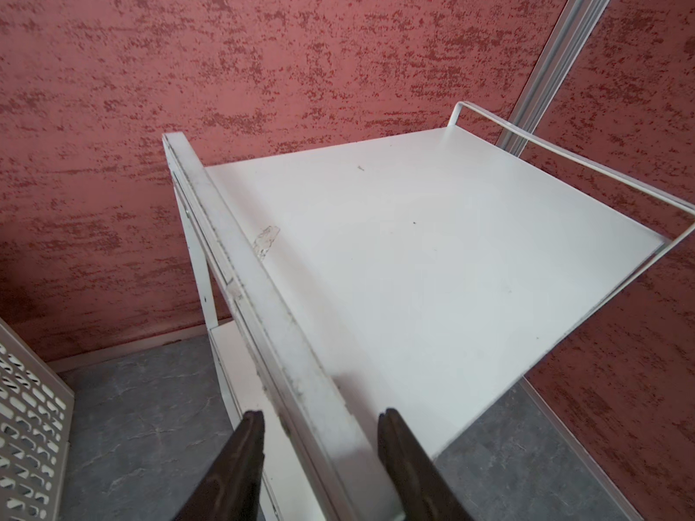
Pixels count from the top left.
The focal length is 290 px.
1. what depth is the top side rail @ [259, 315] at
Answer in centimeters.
9.1cm from the camera.
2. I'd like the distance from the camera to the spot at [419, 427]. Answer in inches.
Its depth is about 4.2in.
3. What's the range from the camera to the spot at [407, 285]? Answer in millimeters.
The spot at [407, 285] sits about 151mm away.
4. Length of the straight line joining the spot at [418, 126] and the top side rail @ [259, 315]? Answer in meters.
Estimated: 0.425m.
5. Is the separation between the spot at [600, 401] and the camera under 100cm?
Yes
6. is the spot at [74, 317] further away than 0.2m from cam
Yes
